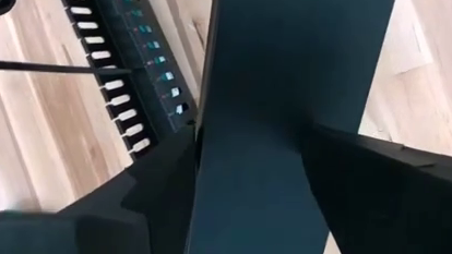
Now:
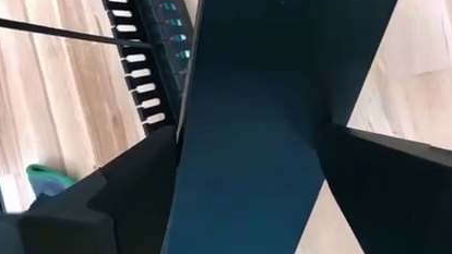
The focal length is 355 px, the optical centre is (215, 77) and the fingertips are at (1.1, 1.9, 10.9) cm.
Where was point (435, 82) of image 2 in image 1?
[411, 80]
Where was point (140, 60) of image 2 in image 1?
[118, 86]
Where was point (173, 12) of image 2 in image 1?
[149, 35]
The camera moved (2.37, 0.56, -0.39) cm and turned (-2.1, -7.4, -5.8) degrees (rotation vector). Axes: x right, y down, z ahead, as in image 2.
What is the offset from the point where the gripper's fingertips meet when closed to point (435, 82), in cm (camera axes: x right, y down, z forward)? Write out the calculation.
In image 1: (411, 80)
Lens distortion: small
Without the rotation = (411, 80) rotated by (2.1, 7.4, 5.8) degrees = (475, 91)
Parallax in x = 475 − 435 = 40 px
Pixels from centre = 475 − 215 = 260 px
Depth = (focal length × move right − pixels from centre × move ahead) ÷ parallax = (355 × 2.37 − 260 × (-0.39)) ÷ 40 = (841.35 − (-101.4)) ÷ 40 = 942.75 ÷ 40 = 23.6 cm
Right of the camera = (x − centre x) × depth ÷ focal length = (435 − 215) × 23.6 ÷ 355 = 14.6 cm
Down from the camera = (y − centre y) × depth ÷ focal length = (82 − 77) × 23.6 ÷ 355 = 0.3 cm
From the fingertips = (right, down, depth) − fingertips = (14.6, 0.3, 23.6) − (1.1, 1.9, 10.9) = (13.5, -1.6, 12.7) cm
Is that point where the fingertips would close? no
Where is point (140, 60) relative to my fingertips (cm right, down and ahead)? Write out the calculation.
In image 1: (118, 86)
Lens distortion: small
Without the rotation = (118, 86) rotated by (2.1, 7.4, 5.8) degrees = (166, 66)
Parallax in x = 166 − 140 = 26 px
Pixels from centre = 166 − 215 = -49 px
Depth = (focal length × move right − pixels from centre × move ahead) ÷ parallax = (355 × 2.37 − (-49) × (-0.39)) ÷ 26 = (841.35 − 19.11) ÷ 26 = 822.24 ÷ 26 = 31.6 cm
Right of the camera = (x − centre x) × depth ÷ focal length = (140 − 215) × 31.6 ÷ 355 = -6.7 cm
Down from the camera = (y − centre y) × depth ÷ focal length = (60 − 77) × 31.6 ÷ 355 = -1.5 cm
From the fingertips = (right, down, depth) − fingertips = (-6.7, -1.5, 31.6) − (1.1, 1.9, 10.9) = (-7.8, -3.4, 20.7) cm
Is that point where the fingertips would close? no
